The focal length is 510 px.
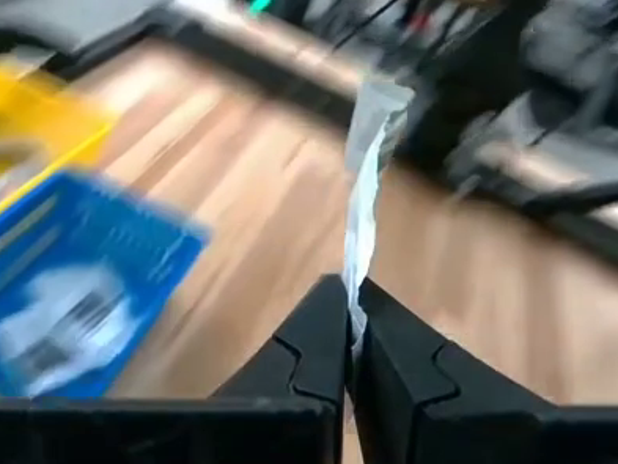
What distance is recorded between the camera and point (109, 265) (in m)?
0.364

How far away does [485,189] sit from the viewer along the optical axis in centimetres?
59.2

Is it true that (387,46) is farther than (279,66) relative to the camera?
Yes

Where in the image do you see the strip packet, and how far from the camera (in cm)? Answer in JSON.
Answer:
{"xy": [351, 296], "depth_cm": 9.5}

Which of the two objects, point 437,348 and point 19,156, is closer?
point 437,348

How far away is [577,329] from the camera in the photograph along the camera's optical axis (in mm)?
500

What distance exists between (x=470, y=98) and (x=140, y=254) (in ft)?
1.244

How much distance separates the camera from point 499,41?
0.501 metres

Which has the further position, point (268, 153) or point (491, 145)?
point (491, 145)

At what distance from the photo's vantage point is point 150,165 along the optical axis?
45.7 centimetres

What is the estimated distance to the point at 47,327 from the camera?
0.314 meters

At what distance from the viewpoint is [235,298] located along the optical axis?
1.280ft

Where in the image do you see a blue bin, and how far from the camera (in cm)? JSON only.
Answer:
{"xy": [43, 293], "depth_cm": 33.1}

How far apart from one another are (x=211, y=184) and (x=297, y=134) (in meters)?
0.147

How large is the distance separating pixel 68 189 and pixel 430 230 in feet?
1.139

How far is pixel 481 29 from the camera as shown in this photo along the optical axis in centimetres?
49.7

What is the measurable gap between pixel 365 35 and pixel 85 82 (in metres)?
2.561

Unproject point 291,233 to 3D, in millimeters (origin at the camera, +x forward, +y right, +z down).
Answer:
(459, -16, 1)

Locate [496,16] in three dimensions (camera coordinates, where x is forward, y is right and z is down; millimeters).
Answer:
(491, 182, -210)
